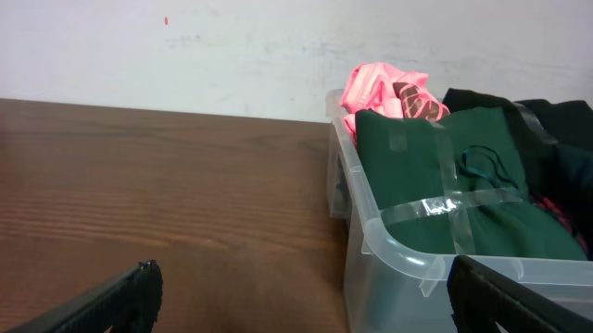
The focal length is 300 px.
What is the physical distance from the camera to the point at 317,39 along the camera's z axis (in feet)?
1.779

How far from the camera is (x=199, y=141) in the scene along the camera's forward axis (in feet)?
1.668

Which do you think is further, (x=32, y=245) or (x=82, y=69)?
(x=82, y=69)

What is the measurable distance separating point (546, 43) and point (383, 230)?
25.19 inches

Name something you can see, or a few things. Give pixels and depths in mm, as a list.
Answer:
- container [389, 259]: 154 mm
- white wall [185, 46]: 540 mm

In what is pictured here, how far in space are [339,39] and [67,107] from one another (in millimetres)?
534

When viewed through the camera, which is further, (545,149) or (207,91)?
(207,91)

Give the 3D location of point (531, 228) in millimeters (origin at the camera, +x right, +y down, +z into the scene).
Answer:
(150, 40, 192)

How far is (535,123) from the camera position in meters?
0.330

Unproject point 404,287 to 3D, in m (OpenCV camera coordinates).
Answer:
(0.058, 0.065, 0.163)

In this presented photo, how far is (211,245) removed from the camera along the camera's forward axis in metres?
0.320

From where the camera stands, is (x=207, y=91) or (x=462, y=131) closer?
(x=462, y=131)

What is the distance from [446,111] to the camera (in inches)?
12.59

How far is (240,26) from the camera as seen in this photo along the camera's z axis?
20.70 inches

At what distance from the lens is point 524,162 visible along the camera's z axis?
11.11 inches

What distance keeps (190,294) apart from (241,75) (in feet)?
1.373

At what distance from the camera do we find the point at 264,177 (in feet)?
1.438

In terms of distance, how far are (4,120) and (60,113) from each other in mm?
77
